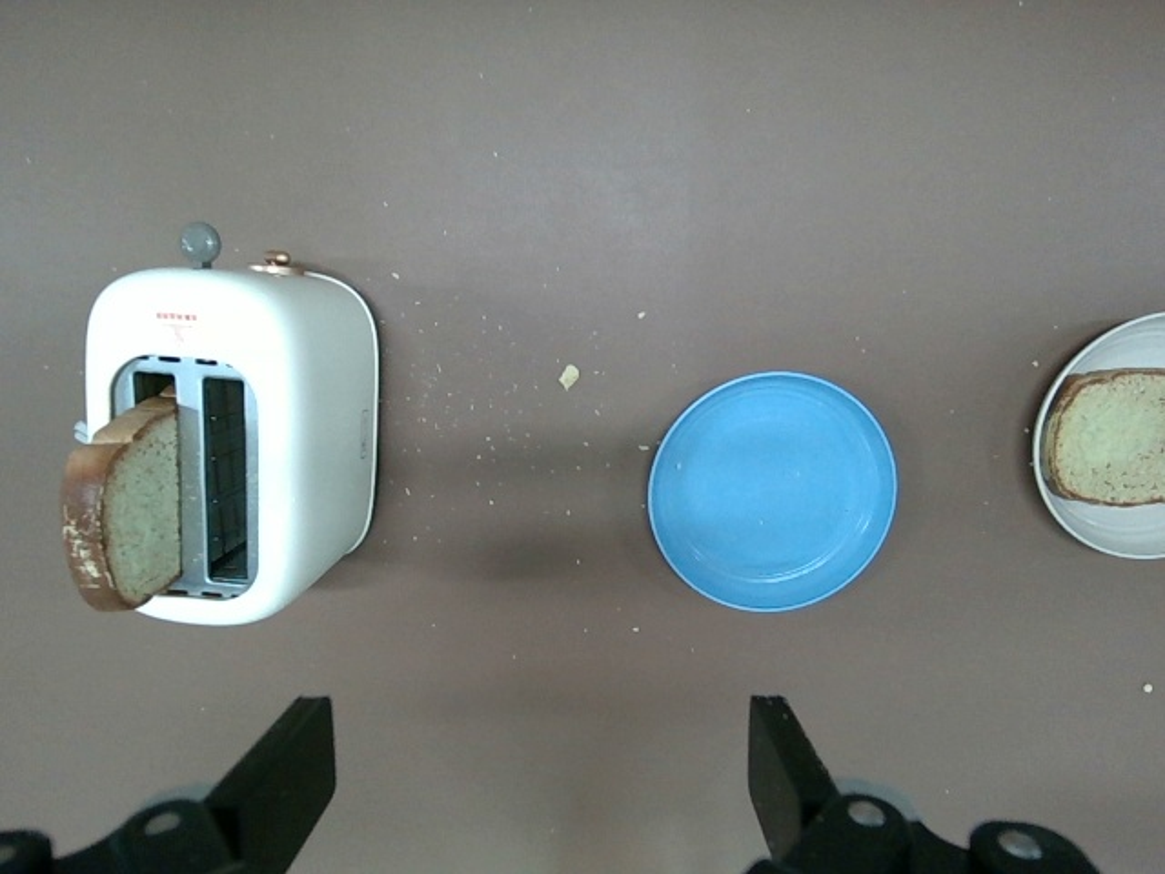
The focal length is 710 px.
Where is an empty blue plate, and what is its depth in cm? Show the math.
Pixel: (774, 488)
Edge pixels: (684, 580), (862, 403)
Apparent size = √((862 - 684)² + (580 - 403)²) = 251 px
True size ≈ 20.0 cm
Distance = focal length × true size / apparent size = 710 × 20.0 / 251 = 56.6 cm
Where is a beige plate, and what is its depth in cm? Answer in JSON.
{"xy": [1093, 532], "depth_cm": 57.1}
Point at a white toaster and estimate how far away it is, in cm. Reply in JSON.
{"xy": [312, 419], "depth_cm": 43.8}
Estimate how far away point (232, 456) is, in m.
0.47
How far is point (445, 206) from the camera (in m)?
0.54
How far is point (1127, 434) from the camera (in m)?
0.55
